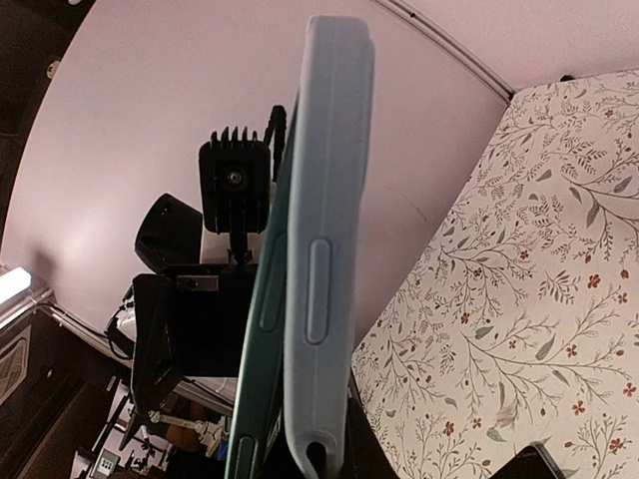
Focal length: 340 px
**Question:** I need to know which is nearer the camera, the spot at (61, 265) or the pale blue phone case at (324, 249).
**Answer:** the pale blue phone case at (324, 249)

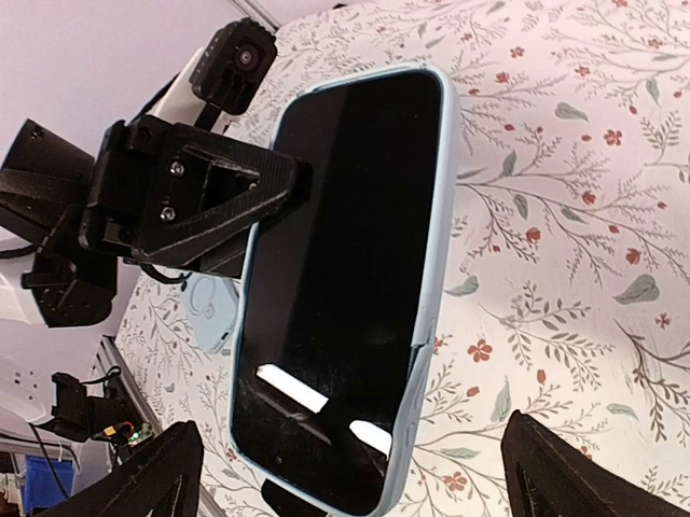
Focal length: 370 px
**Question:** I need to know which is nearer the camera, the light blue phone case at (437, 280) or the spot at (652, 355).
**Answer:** the light blue phone case at (437, 280)

